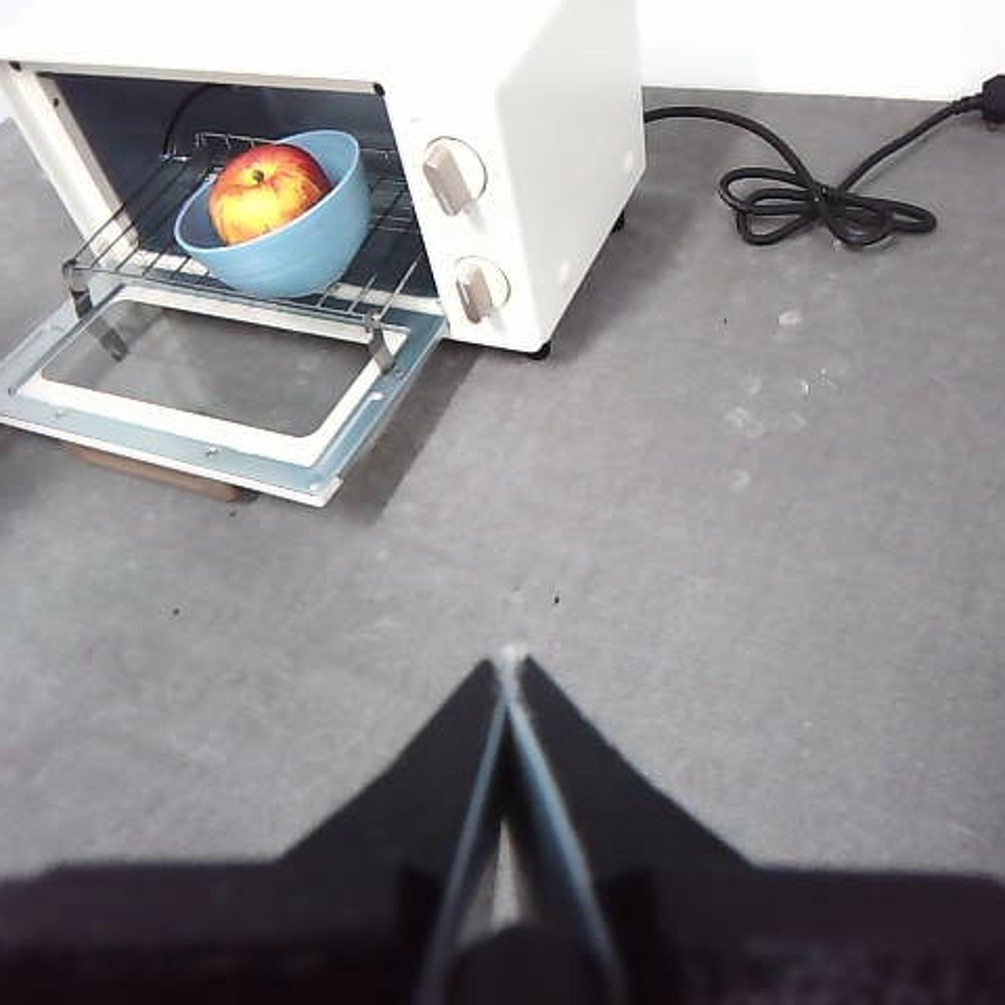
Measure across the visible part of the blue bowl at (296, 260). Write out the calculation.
True size: about 10.2 cm
Opposite edges: (208, 267), (366, 179)
Size in the image = sqrt((366 - 208)^2 + (267 - 179)^2) = 181 px
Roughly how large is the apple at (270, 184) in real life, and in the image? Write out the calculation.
True size: about 6.8 cm
Opposite edges: (211, 215), (317, 161)
Size in the image = sqrt((317 - 211)^2 + (215 - 161)^2) = 119 px
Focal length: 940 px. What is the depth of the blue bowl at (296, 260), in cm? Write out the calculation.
Distance from the camera = focal length * true size / size in the image = 940 * 10.2 / 181 = 53.0 cm
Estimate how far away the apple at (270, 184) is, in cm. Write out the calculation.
Distance from the camera = focal length * true size / size in the image = 940 * 6.8 / 119 = 53.7 cm
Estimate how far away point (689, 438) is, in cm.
56.4
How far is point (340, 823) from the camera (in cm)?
8.5
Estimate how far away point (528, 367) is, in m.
0.625
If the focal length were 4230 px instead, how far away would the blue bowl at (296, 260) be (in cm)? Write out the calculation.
Distance from the camera = focal length * true size / size in the image = 4230 * 10.2 / 181 = 238.4 cm
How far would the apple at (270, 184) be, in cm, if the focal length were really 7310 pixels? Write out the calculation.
Distance from the camera = focal length * true size / size in the image = 7310 * 6.8 / 119 = 417.7 cm
